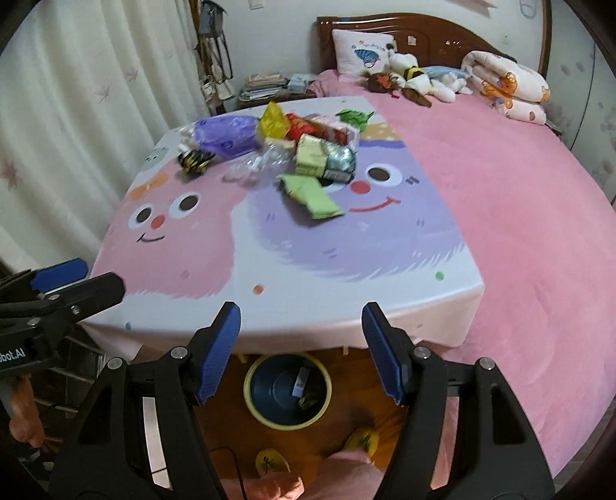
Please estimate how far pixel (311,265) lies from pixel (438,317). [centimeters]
19.5 centimeters
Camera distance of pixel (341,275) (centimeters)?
28.5 centimeters
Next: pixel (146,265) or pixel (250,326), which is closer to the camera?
pixel (250,326)
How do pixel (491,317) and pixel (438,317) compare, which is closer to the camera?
pixel (438,317)
